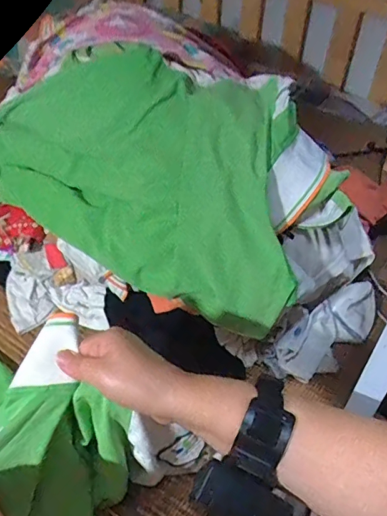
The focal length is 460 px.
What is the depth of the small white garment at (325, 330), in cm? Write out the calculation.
Edge pixels: (276, 376), (374, 290)
Actual span ≈ 17.5 cm
Span in pixels = √((374 − 276)² + (376 − 290)²) = 130 px
Depth = focal length × actual span / span in pixels = 460 × 17.5 / 130 = 61.9 cm
